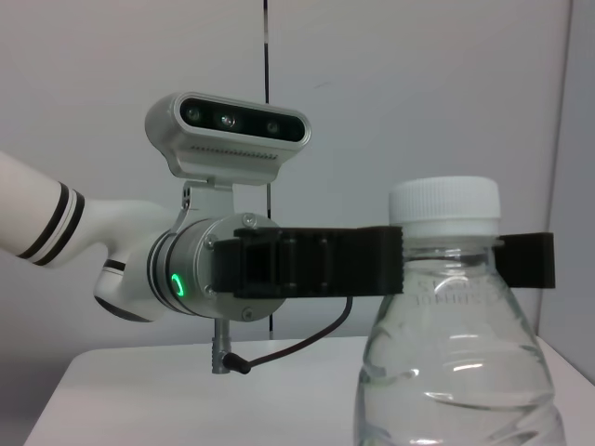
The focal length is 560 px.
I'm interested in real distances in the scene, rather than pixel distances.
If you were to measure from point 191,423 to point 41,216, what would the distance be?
29.3cm

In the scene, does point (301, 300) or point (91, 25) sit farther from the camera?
point (301, 300)

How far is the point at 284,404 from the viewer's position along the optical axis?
0.589 meters

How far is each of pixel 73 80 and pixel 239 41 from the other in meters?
0.194

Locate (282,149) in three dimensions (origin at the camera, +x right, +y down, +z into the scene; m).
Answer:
(-0.011, -0.037, 0.274)

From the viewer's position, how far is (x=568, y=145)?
0.671m

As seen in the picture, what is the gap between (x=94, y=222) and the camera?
36.9cm

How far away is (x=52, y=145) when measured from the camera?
2.178 ft

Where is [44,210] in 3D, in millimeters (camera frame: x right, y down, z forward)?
(-160, -9, 351)

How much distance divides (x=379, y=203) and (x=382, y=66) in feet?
0.545

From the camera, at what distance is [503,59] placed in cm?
67.4

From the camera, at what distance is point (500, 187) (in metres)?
0.716

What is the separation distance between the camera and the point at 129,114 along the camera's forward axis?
2.175ft

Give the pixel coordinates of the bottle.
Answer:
(451,372)

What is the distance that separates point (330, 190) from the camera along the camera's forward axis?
0.706 meters

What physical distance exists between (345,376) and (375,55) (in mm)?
376
